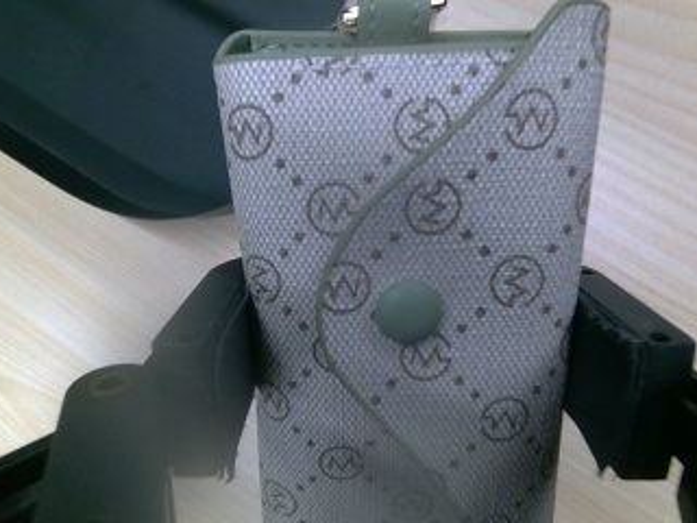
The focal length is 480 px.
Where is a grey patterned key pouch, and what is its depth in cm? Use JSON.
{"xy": [410, 131], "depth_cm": 6.8}
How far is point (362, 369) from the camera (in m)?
0.078
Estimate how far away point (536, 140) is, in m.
0.067
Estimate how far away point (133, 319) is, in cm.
22.0
